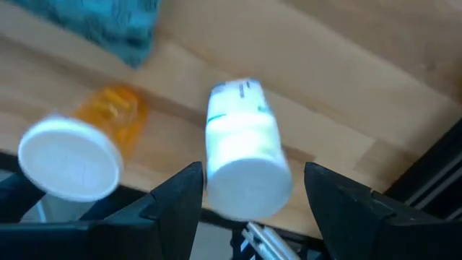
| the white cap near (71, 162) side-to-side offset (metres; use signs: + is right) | -0.09 |
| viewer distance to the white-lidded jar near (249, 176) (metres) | 0.10 |
